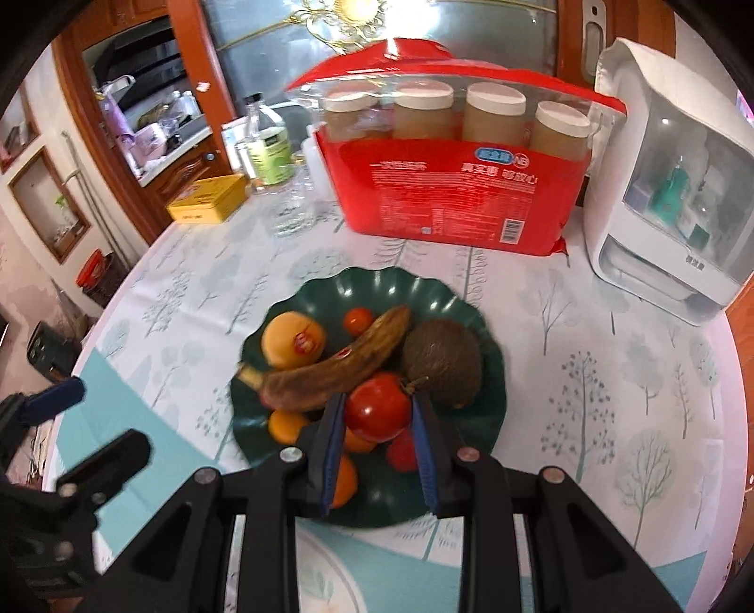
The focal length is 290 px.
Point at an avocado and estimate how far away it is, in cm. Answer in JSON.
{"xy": [441, 350], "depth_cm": 20.1}
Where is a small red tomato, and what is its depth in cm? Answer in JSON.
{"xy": [378, 409], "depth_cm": 10.7}
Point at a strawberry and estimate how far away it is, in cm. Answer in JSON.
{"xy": [401, 454], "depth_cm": 18.9}
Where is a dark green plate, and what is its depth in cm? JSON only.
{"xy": [389, 496], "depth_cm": 18.8}
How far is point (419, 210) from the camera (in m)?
0.301
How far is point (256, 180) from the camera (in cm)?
47.6
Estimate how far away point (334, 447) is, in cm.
8.7
